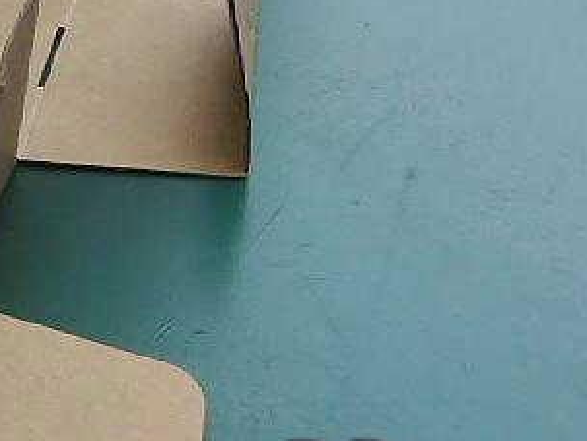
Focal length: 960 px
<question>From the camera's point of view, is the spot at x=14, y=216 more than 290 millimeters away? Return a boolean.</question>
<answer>True</answer>
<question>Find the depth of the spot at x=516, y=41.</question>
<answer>It's about 564 millimeters away.</answer>
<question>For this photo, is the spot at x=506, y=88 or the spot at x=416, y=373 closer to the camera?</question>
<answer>The closer one is the spot at x=416, y=373.</answer>
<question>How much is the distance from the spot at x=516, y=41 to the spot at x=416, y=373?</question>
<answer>275 millimeters</answer>
